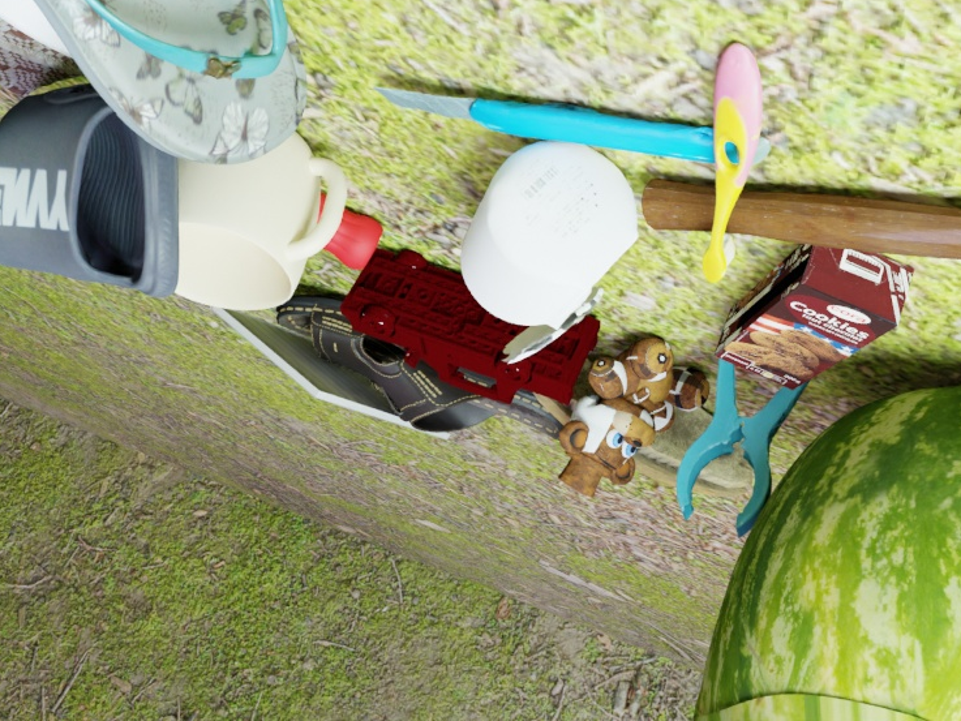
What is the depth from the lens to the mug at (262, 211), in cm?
71.1
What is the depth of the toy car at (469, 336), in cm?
82.8
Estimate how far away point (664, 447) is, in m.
0.87
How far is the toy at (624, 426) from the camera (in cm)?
81.8
